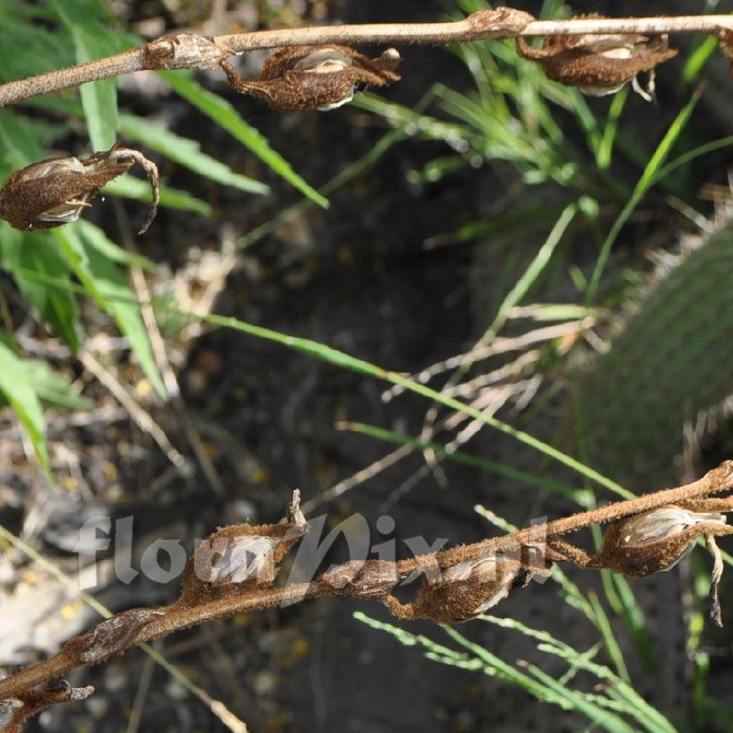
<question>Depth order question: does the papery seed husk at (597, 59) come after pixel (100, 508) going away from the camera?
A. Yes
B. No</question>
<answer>B. No</answer>
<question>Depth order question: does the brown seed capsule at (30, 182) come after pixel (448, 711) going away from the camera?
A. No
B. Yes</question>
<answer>A. No</answer>
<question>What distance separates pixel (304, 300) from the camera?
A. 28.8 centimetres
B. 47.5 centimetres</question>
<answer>B. 47.5 centimetres</answer>
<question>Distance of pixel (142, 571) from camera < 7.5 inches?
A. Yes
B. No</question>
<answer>B. No</answer>
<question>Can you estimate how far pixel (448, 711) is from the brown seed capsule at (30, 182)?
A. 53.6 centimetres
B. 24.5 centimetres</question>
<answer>B. 24.5 centimetres</answer>
